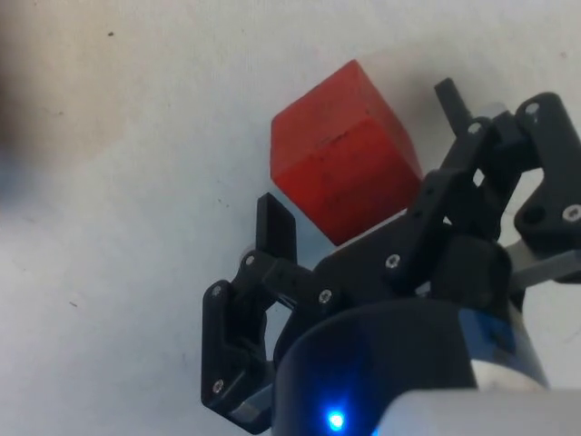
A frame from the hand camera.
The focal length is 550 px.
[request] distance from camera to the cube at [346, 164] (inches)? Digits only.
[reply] 8.6
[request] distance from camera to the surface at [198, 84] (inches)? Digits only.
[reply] 9.8
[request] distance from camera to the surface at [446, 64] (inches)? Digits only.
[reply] 9.7
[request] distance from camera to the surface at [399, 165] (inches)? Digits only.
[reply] 8.7
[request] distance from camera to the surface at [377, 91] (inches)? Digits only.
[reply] 9.8
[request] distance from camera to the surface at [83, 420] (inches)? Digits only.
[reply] 17.0
